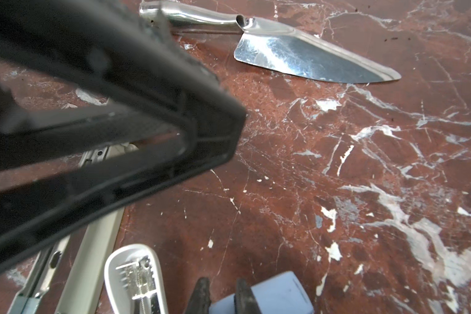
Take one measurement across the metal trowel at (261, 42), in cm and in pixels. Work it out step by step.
True span ≈ 29.4 cm
Edges: (139, 10), (399, 78)
Apparent span = √((399 − 139)² + (78 − 10)²) = 269 px
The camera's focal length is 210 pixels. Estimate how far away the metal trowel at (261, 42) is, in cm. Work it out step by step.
Distance from the camera = focal length × true span ÷ apparent span = 210 × 29.4 ÷ 269 = 23.0 cm
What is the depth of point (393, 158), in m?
0.165
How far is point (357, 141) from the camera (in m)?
0.175
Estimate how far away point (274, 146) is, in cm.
18.0
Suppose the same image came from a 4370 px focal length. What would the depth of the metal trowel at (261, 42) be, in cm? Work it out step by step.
Distance from the camera = focal length × true span ÷ apparent span = 4370 × 29.4 ÷ 269 = 477.6 cm
